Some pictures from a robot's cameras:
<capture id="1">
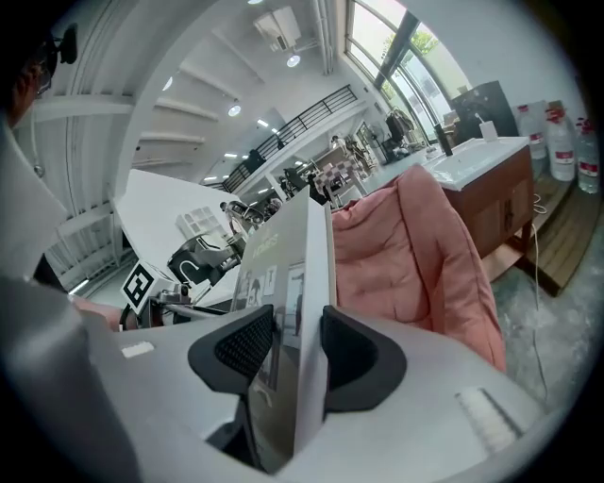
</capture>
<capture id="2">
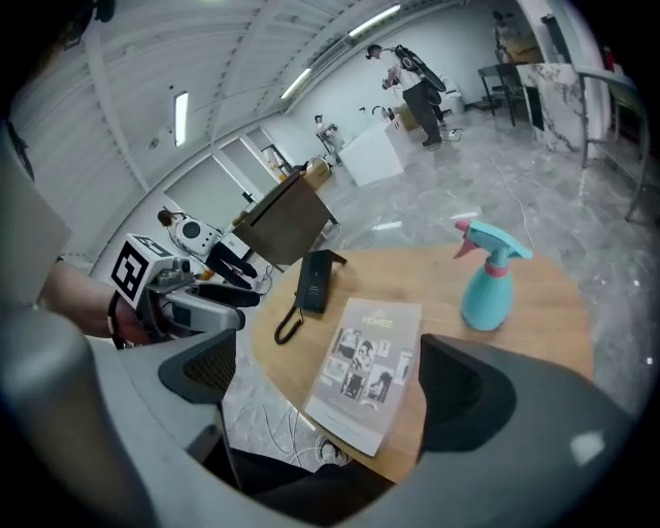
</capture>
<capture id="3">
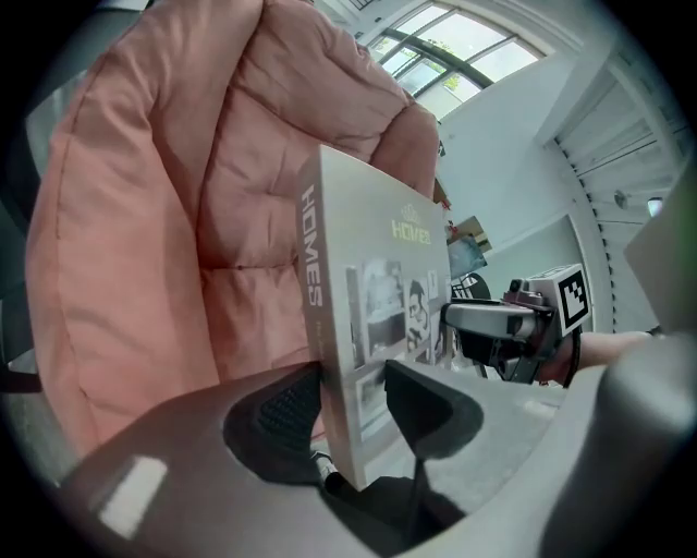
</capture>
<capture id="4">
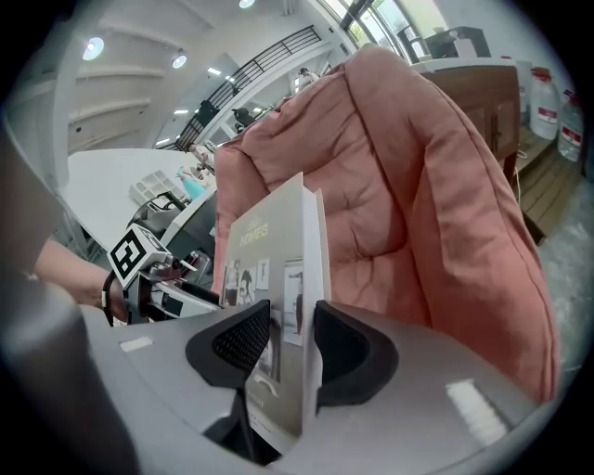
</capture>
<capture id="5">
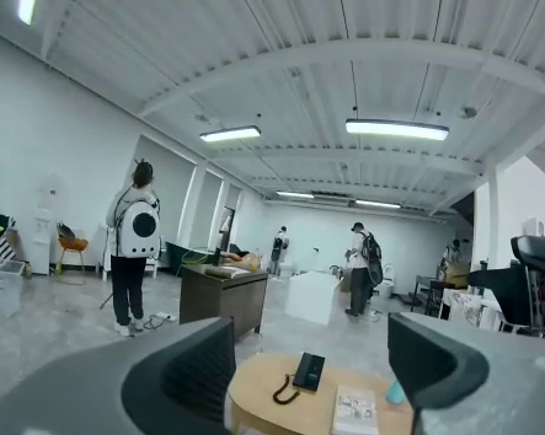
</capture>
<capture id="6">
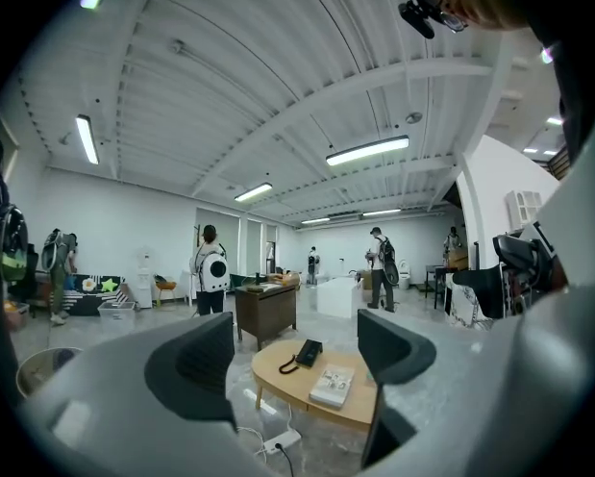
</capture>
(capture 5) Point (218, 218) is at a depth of 16.3 ft.
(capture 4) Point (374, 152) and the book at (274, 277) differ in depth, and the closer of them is the book at (274, 277).
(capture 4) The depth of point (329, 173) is 1.2 ft.
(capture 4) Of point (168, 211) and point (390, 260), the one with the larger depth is point (168, 211).
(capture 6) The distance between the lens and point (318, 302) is 8.9 ft.
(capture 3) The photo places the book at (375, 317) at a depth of 0.3 ft.
